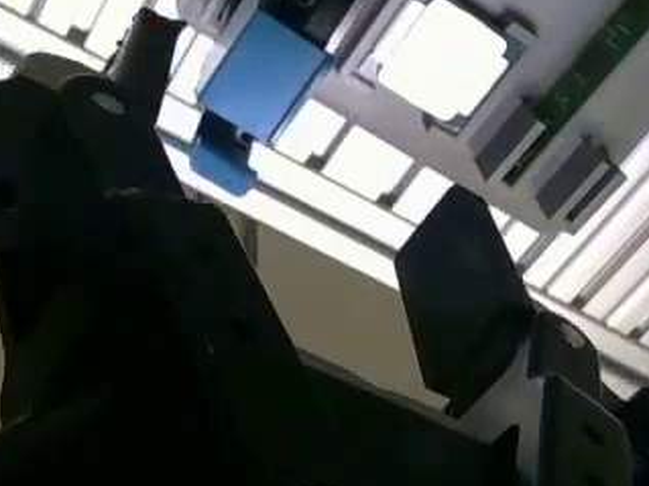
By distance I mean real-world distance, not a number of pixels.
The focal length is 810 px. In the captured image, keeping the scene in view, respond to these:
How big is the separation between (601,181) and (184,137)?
18.3 centimetres

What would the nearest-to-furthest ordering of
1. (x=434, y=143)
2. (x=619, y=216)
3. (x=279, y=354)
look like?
(x=279, y=354), (x=434, y=143), (x=619, y=216)

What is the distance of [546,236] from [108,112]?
31.9 cm

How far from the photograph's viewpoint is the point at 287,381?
3.12 inches

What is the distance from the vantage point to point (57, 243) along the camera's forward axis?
0.322 feet

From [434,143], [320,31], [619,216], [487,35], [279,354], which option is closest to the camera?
[279,354]

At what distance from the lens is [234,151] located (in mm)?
188

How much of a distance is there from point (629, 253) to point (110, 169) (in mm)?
353

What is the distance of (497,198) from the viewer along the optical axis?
37.6cm

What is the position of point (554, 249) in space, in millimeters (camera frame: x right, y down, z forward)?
(111, 2, 402)

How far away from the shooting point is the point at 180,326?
0.078 meters

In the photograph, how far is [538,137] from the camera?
1.106ft

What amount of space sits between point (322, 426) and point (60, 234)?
0.043 m

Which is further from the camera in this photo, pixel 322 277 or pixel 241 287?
pixel 322 277

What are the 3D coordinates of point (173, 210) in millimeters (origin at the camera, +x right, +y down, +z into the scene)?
(-17, -4, 93)

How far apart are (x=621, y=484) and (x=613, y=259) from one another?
0.333 meters

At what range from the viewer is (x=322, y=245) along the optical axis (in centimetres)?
39.4

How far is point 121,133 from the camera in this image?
10.6cm

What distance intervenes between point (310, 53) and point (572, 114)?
0.182 m

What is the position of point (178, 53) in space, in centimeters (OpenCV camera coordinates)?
(-6.3, -8.1, 33.9)

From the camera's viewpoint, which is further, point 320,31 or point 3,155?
point 320,31

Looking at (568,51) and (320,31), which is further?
(568,51)

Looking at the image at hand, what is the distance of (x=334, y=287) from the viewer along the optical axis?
1.343ft
